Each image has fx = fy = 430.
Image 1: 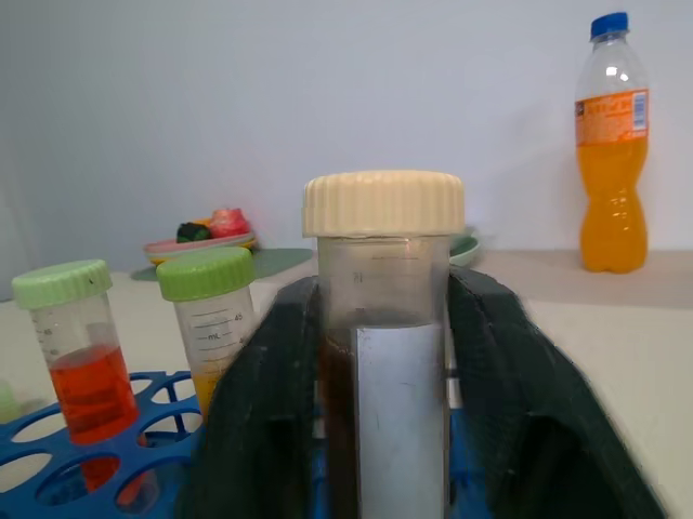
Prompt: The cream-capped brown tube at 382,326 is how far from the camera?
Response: About 8.6 centimetres from the camera.

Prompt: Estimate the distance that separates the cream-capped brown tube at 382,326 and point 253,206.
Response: About 73.3 centimetres, straight-line.

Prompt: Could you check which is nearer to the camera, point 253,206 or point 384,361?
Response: Point 384,361 is nearer the lens.

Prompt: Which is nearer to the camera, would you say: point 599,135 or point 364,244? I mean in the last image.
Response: I'd say point 364,244.

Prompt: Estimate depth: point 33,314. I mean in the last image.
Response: The camera is 15.8 centimetres from point 33,314.

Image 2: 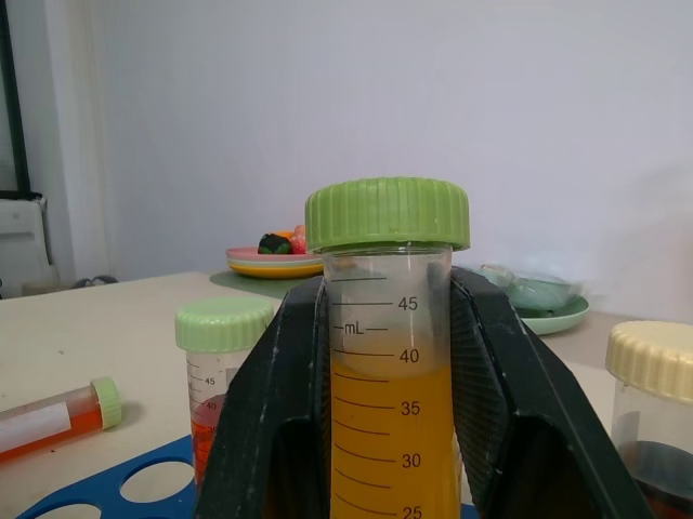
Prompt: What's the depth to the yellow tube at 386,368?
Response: Approximately 8.4 centimetres.

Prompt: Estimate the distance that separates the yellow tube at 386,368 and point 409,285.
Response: About 1.7 centimetres.

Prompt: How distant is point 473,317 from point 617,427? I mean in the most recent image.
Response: Somewhere around 9.1 centimetres.

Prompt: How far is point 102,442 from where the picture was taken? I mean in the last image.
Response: Depth: 27.0 centimetres.

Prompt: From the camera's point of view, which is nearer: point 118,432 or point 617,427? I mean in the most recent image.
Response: Closer: point 617,427

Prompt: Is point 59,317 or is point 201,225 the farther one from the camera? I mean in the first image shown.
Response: Point 201,225 is the more distant one.

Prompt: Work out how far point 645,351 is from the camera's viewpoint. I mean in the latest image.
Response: The camera is 11.4 centimetres from point 645,351.

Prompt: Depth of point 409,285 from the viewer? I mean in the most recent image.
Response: 8.3 centimetres or so.

